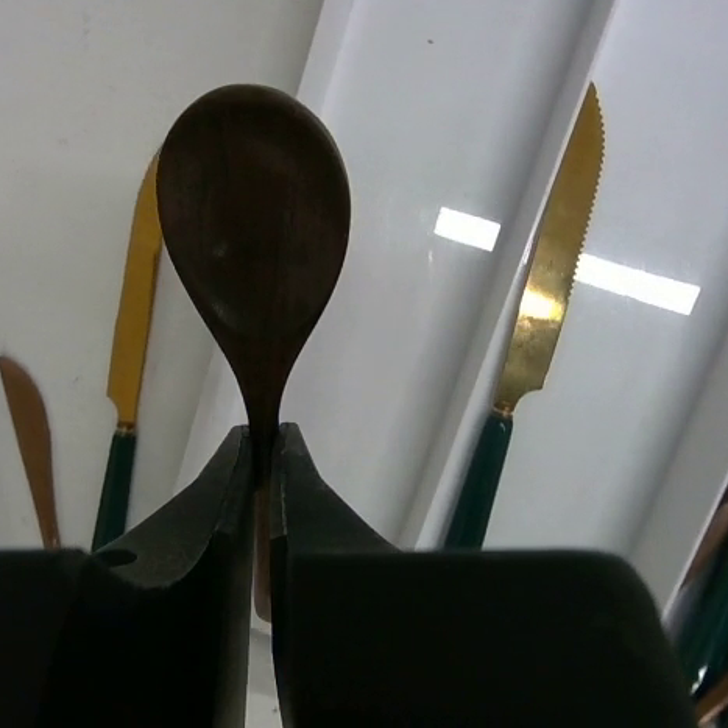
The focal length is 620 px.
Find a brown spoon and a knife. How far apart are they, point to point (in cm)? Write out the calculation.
Brown spoon: at (250, 183), depth ≈ 11.4 cm
Knife: at (572, 194), depth ≈ 20.8 cm
Gap across the image ≈ 10.6 cm
Depth gap = 20.8 - 11.4 = 9.4 cm
Straight-line distance = √(gap across the image² + depth gap²) = √(10.6² + 9.4²) = 14.2 cm
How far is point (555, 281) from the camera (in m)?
0.21
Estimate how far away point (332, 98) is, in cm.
21.7
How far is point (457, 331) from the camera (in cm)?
22.1
